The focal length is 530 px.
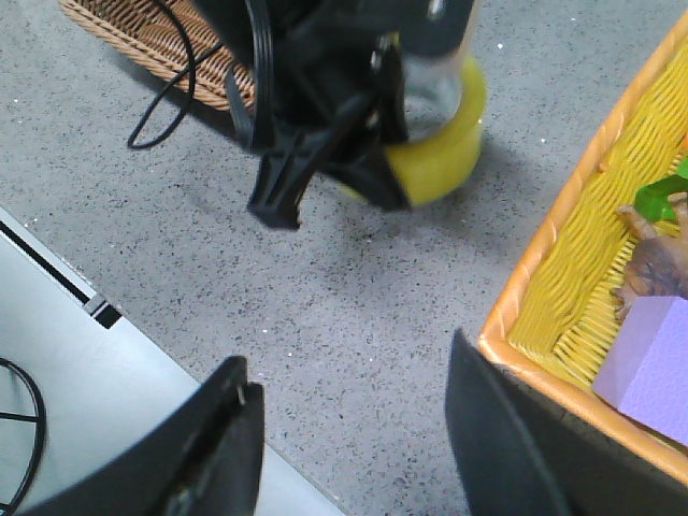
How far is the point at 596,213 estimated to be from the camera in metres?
0.33

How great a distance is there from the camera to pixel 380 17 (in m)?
0.23

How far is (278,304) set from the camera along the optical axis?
36.0 centimetres

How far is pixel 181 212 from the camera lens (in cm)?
40.8

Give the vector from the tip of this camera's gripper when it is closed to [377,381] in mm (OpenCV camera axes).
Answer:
(20, 52, 211)

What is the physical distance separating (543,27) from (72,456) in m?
1.23

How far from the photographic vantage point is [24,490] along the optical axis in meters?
1.14

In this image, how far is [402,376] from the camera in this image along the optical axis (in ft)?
1.08

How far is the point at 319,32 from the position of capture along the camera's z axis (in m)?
0.22

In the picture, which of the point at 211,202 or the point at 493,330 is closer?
the point at 493,330

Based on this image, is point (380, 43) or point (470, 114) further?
point (470, 114)

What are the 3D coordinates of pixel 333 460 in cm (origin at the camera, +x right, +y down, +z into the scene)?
(-0.4, 12.4, 30.7)

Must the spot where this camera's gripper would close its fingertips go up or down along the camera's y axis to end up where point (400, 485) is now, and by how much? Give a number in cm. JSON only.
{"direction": "down", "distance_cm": 10.2}

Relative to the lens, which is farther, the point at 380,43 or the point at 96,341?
the point at 96,341

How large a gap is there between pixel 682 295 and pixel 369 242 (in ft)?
0.63

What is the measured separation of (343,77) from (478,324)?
7.21 inches

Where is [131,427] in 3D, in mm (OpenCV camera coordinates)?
(-470, 409, 1200)

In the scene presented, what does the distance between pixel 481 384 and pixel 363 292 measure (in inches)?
10.48

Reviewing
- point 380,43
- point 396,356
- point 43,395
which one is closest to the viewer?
point 380,43

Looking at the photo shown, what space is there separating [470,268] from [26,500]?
121.4cm

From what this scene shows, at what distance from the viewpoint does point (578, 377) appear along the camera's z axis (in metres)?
0.30

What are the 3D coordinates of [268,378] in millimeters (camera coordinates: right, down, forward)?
(-46, 84, 335)

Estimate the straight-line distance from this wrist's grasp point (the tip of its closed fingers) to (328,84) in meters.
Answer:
0.16

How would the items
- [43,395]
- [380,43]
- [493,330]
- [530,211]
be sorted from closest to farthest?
[380,43] → [493,330] → [530,211] → [43,395]

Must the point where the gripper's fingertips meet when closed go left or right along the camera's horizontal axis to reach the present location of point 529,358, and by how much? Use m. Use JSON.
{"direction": "right", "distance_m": 0.089}

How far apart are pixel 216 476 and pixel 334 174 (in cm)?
21.6

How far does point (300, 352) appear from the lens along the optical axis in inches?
13.47
